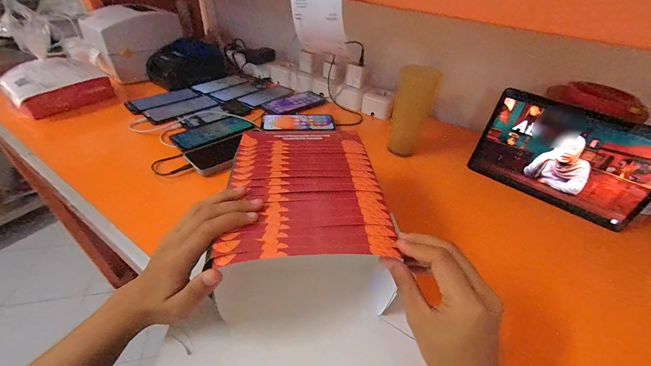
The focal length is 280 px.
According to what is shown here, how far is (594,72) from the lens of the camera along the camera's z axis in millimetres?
543

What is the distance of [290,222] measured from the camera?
26.7 centimetres

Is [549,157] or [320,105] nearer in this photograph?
[549,157]

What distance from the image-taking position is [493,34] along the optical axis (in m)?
0.605

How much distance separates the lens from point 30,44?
0.642 meters

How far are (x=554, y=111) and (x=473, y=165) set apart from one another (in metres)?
0.152

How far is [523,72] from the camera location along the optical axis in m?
0.615

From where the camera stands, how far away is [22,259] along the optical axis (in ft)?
3.975

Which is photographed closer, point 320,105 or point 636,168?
point 636,168

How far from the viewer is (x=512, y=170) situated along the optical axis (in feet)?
1.699

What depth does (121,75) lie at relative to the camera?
2.580 feet

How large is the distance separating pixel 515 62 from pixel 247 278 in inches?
27.50

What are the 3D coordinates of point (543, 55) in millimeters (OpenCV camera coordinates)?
(457, -268, 582)

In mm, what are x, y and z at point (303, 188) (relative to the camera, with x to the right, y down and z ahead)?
(-24, 6, 308)

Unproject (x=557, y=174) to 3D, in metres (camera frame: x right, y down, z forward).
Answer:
(0.399, -0.015, 0.477)

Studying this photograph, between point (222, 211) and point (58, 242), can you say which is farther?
point (58, 242)

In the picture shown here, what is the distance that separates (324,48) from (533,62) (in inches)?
18.86

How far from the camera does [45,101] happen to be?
0.612 meters

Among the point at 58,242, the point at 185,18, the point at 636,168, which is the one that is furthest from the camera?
the point at 58,242

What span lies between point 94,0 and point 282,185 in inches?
35.84

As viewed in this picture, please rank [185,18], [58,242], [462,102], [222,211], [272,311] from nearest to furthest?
[222,211] < [272,311] < [462,102] < [185,18] < [58,242]

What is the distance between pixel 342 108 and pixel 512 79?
400 mm

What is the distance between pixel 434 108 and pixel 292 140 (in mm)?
506
